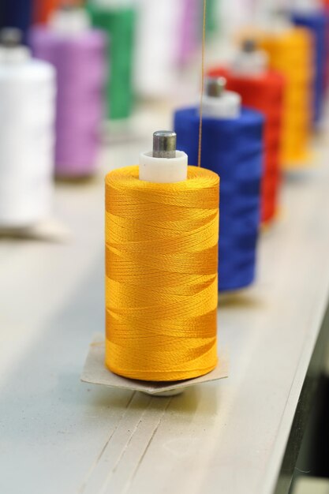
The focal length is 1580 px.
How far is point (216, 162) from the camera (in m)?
0.896
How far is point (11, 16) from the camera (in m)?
1.446
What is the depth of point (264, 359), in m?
0.842
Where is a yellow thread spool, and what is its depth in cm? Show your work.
Location: (162, 275)
Edge pixels: (160, 380), (162, 183)
Apparent size = sqrt((162 - 160)^2 + (380 - 183)^2) = 197 px
Real size ≈ 9.4 cm
Distance from the camera = focal length * real size / apparent size = 1580 * 9.4 / 197 = 75.4 cm
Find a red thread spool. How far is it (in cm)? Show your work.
Location: (272, 111)
Edge pixels: (253, 76), (272, 218)
Apparent size = sqrt((272 - 253)^2 + (218 - 76)^2) = 143 px
Real size ≈ 9.5 cm
Distance from the camera = focal length * real size / apparent size = 1580 * 9.5 / 143 = 105.0 cm
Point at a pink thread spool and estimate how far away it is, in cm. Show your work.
Location: (74, 88)
Edge pixels: (68, 9), (82, 175)
Apparent size = sqrt((82 - 68)^2 + (175 - 9)^2) = 167 px
Real size ≈ 12.3 cm
Distance from the camera = focal length * real size / apparent size = 1580 * 12.3 / 167 = 116.4 cm
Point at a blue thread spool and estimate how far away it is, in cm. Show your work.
Location: (233, 172)
Edge pixels: (214, 79), (245, 286)
Apparent size = sqrt((245 - 214)^2 + (286 - 79)^2) = 209 px
Real size ≈ 12.0 cm
Distance from the camera = focal length * real size / apparent size = 1580 * 12.0 / 209 = 90.7 cm
